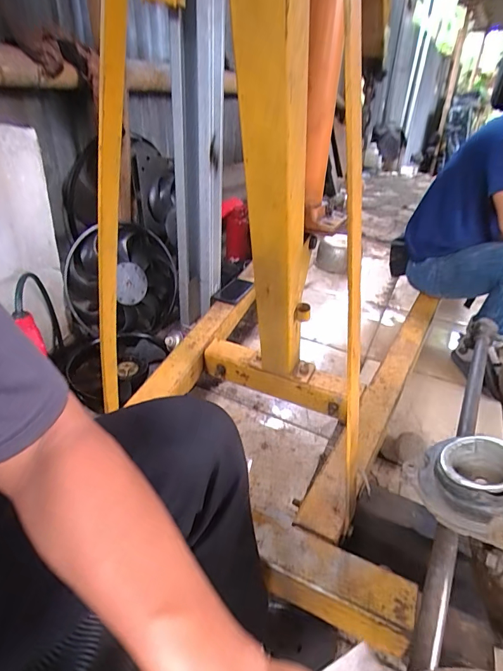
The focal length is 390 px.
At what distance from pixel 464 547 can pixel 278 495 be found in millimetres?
358

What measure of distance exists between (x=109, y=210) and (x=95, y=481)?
0.365 meters

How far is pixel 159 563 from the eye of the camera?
245mm

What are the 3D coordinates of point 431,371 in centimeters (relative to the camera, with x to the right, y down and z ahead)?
(55.2, 11.0, 119.2)

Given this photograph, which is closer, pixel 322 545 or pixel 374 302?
pixel 322 545

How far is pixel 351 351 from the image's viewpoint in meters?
0.477

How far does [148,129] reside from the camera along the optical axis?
1.145m

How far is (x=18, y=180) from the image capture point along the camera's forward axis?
810 millimetres

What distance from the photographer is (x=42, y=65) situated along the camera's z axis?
762 millimetres

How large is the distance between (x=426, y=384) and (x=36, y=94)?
122.1 cm

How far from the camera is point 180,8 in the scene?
30.39 inches

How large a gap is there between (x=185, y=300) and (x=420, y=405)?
74.2 centimetres

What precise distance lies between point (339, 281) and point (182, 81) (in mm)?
958

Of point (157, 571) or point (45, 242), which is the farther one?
point (45, 242)

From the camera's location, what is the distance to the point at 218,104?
85.2cm

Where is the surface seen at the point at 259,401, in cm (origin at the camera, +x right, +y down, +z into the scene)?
(2.1, 17.8, 105.7)

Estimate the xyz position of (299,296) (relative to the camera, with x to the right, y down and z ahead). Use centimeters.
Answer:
(9.4, -7.6, 76.3)

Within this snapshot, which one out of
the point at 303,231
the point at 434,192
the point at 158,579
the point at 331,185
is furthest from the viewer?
the point at 331,185

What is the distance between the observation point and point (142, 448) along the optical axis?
349 millimetres

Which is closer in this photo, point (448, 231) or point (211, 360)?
point (211, 360)

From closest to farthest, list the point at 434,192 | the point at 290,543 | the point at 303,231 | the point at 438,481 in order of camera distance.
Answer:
1. the point at 438,481
2. the point at 290,543
3. the point at 303,231
4. the point at 434,192

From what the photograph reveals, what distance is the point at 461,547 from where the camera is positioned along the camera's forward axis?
22.90 inches

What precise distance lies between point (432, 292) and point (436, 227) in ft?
0.668
